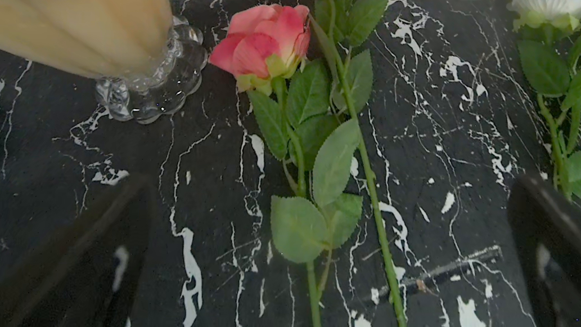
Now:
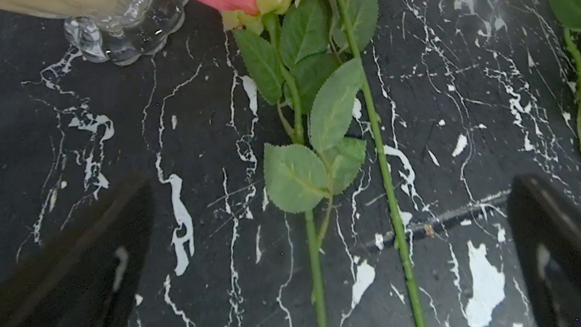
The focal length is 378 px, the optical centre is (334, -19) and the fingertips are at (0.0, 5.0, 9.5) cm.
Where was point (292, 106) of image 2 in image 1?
[296, 162]
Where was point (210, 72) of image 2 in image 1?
[222, 131]
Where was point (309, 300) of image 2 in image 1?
out of view
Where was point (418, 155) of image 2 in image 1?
[410, 211]
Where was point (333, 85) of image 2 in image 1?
[333, 143]
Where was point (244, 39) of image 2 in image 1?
[257, 99]
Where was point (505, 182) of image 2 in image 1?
[490, 238]
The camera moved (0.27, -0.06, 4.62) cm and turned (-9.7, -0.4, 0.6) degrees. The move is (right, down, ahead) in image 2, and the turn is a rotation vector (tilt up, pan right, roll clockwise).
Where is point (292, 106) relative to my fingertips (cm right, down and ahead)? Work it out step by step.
Match in image 1: (296, 162)
Lens distortion: small, but non-square pixels can throw off triangulation
Estimated depth ≈ 25.9 cm
Right of the camera ≈ -2.9 cm
Down from the camera ≈ 8.0 cm
Offset = (right, down, depth) − fingertips = (-2.9, 8.0, 25.9) − (0.0, 5.0, 9.5) = (-2.9, 3.0, 16.4) cm
If I closed now, would that point be between the fingertips? no
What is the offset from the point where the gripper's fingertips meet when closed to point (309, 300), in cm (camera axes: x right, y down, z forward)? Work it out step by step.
Match in image 1: out of view, so can't triangulate
Estimated depth ≈ 22.3 cm
Right of the camera ≈ -1.5 cm
Down from the camera ≈ 17.7 cm
Offset = (right, down, depth) − fingertips = (-1.5, 17.7, 22.3) − (0.0, 5.0, 9.5) = (-1.5, 12.7, 12.8) cm
If I closed now, would that point be between the fingertips? no
